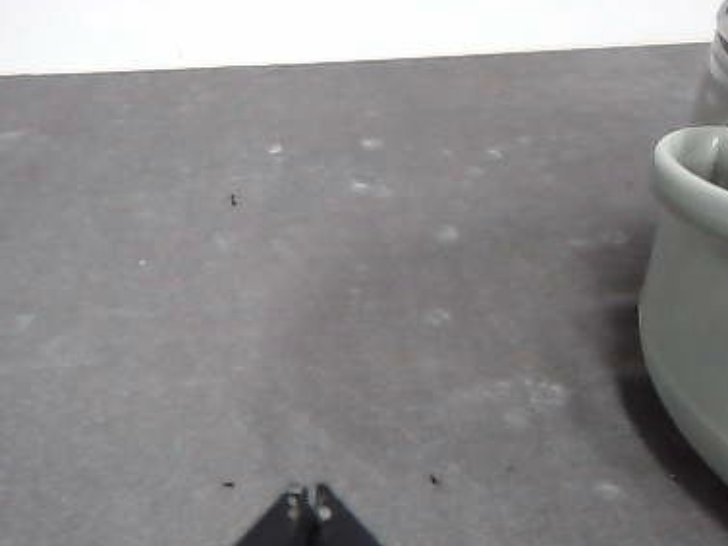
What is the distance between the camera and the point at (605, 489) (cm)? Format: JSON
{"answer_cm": 30.6}

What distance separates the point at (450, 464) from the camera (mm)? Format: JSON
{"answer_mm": 317}

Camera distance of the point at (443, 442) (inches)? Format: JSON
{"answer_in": 12.9}

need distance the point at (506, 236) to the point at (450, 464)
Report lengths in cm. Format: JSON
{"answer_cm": 19.4}

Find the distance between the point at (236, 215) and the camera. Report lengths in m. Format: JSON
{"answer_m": 0.507}

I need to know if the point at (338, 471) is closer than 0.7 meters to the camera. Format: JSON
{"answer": true}

